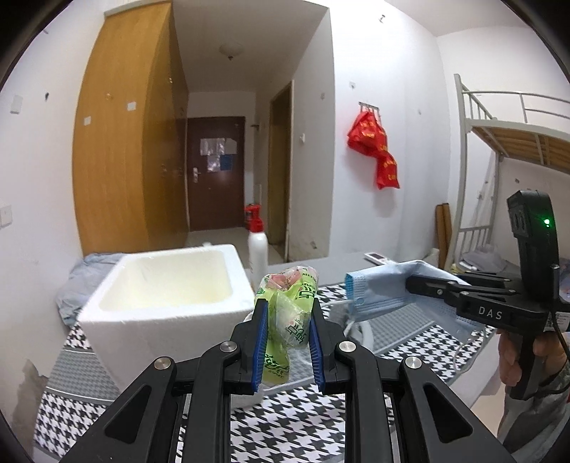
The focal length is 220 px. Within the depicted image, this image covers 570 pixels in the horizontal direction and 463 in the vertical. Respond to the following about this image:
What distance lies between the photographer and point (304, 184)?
190.0cm

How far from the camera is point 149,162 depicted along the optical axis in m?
1.256

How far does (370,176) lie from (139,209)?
1664 mm

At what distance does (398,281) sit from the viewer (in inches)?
7.28

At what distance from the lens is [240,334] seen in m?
0.089

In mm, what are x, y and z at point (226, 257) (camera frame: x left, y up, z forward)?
(79, -12, 279)

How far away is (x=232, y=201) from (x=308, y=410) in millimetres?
3885

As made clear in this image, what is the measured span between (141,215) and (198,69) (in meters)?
2.457

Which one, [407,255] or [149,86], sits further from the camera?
[407,255]

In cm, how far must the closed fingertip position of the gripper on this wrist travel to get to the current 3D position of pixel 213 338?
8.8

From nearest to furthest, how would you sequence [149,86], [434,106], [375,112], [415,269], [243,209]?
[415,269] → [149,86] → [375,112] → [434,106] → [243,209]

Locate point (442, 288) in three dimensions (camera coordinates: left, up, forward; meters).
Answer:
(-0.138, -0.036, 0.157)

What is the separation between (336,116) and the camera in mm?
1295

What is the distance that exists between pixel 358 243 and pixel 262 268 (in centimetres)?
139.1

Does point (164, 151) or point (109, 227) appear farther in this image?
point (164, 151)

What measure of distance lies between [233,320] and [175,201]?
2.659m

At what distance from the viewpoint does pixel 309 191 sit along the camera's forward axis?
72.00 inches

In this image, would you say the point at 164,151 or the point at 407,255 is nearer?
the point at 164,151

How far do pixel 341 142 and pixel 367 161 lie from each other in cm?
26.6

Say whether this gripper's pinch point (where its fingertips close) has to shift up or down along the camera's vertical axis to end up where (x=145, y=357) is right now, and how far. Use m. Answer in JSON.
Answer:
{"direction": "down", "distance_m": 0.066}

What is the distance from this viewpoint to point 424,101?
1.487m

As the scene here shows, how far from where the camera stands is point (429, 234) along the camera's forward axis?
201.8cm

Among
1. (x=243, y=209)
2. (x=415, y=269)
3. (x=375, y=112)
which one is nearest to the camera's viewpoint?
(x=415, y=269)

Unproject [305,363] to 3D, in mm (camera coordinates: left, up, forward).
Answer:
(-28, -177, 303)

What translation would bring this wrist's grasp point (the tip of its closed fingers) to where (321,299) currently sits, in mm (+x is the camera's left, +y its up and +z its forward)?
(-79, -80, 348)

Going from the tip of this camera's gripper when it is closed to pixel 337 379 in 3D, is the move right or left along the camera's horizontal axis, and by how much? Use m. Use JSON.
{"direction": "right", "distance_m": 0.018}

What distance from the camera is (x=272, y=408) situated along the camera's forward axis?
8.84 inches
